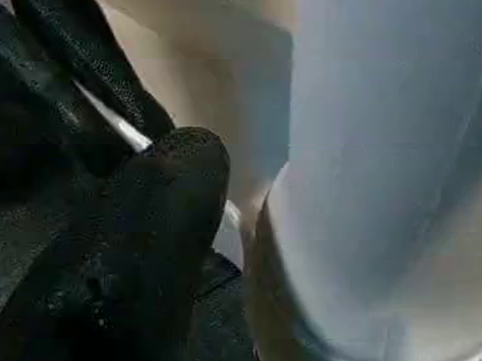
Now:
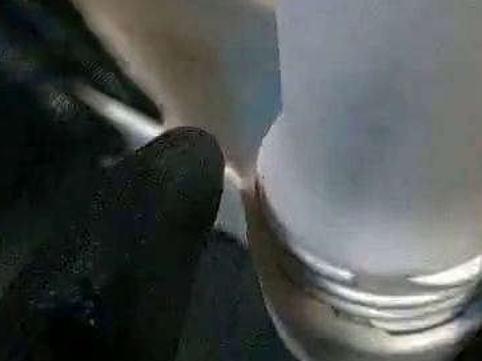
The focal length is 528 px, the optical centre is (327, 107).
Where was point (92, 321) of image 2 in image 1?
on the gripper
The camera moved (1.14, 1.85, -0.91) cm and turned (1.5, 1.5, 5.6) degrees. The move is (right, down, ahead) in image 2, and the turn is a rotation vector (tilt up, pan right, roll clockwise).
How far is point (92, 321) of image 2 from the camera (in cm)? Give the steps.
Match in image 1: it moves with the camera, so can't triangulate
Estimated depth: about 5.9 cm
